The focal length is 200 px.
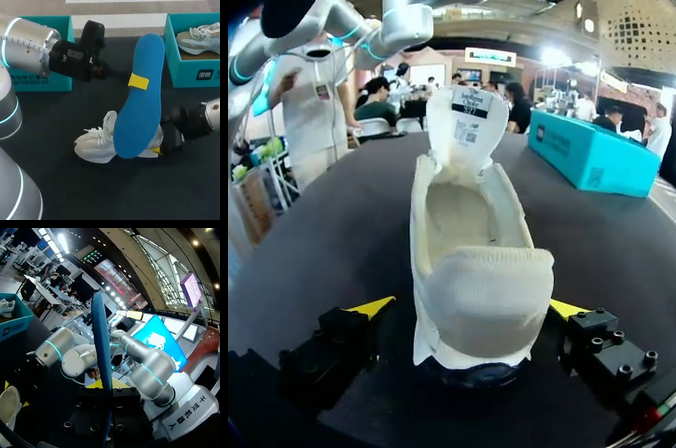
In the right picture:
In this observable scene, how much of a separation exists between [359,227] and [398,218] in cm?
6.0

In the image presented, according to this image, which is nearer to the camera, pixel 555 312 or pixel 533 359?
pixel 555 312

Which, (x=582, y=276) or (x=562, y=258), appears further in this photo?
(x=562, y=258)

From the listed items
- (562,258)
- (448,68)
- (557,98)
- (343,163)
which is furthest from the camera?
(448,68)

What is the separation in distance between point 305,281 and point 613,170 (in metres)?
0.60

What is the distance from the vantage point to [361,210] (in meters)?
0.30

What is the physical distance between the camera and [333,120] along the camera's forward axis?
31.80 inches

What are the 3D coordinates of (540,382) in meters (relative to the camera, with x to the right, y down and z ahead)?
(0.067, 0.126, 0.105)

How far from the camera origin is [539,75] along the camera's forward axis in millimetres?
3906

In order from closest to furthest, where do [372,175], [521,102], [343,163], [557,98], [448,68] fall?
1. [372,175]
2. [343,163]
3. [521,102]
4. [557,98]
5. [448,68]

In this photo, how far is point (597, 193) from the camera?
14.10 inches

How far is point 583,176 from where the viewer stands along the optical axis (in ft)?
1.13

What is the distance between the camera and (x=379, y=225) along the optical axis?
0.27 meters

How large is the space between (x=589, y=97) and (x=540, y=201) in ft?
17.52

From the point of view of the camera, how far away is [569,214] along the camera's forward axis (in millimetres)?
286

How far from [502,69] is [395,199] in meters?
6.18

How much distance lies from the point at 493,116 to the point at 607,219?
0.946 ft

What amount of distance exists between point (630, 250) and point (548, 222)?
0.491ft

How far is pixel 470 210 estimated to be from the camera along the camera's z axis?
186 millimetres

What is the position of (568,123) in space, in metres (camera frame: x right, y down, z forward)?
(0.273, -0.246, 0.368)

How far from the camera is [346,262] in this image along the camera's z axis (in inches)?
8.36

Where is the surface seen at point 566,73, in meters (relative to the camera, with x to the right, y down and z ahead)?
(2.777, -3.911, 3.253)

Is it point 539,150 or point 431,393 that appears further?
point 539,150
